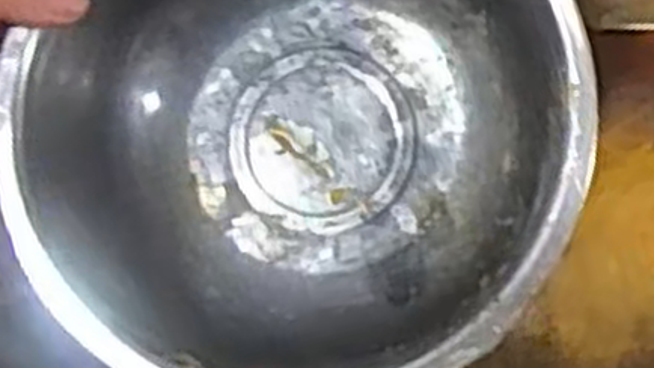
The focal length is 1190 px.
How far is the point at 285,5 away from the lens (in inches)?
19.99

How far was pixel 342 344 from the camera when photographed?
0.471 m

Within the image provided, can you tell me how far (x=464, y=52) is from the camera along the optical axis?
49.9cm

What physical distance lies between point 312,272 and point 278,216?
28mm

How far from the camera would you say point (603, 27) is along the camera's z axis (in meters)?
0.659

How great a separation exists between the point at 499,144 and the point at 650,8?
0.218 meters

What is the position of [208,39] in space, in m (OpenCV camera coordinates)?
(-0.050, -0.061, 0.513)

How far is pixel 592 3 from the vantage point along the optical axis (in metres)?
0.660

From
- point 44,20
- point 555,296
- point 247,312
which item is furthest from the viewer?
point 555,296

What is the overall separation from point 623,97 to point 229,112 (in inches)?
9.48

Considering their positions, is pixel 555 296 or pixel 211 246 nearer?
pixel 211 246

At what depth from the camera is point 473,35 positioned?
1.628 feet

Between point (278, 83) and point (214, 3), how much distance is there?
1.71 inches

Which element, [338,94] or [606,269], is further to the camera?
[606,269]

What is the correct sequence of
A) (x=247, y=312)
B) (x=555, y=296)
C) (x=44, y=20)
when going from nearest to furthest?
(x=44, y=20) → (x=247, y=312) → (x=555, y=296)

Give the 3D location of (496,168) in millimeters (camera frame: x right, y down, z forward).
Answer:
(70, -6, 492)

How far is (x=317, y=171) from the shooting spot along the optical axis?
20.16 inches

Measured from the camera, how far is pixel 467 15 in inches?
19.45

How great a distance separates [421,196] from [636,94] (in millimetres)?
200

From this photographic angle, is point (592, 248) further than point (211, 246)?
Yes

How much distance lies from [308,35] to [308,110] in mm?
33

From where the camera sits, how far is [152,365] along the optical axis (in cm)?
43.1

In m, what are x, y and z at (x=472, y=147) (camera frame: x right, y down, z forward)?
(0.061, -0.015, 0.498)
